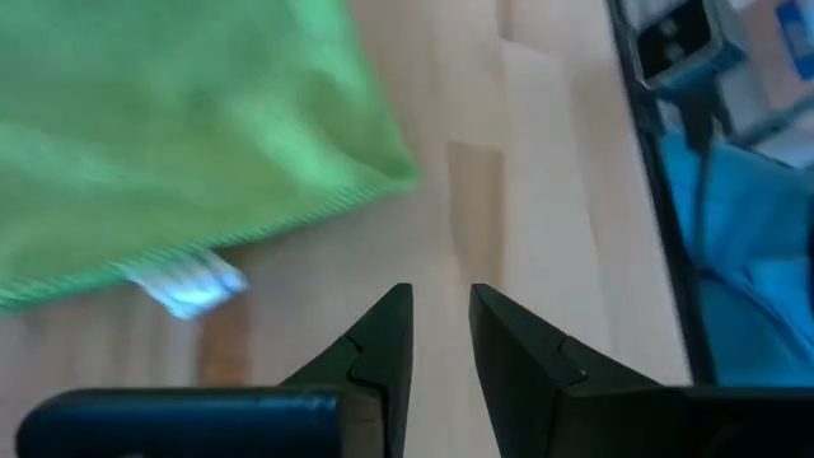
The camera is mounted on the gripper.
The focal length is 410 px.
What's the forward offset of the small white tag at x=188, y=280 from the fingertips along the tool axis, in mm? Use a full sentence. The along-axis distance from the fingertips to the small white tag at x=188, y=280 works out to 14 millimetres.
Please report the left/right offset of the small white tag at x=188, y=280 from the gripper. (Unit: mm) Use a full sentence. The horizontal offset in the image from the tool tip to the small white tag at x=188, y=280 is 77 millimetres left.
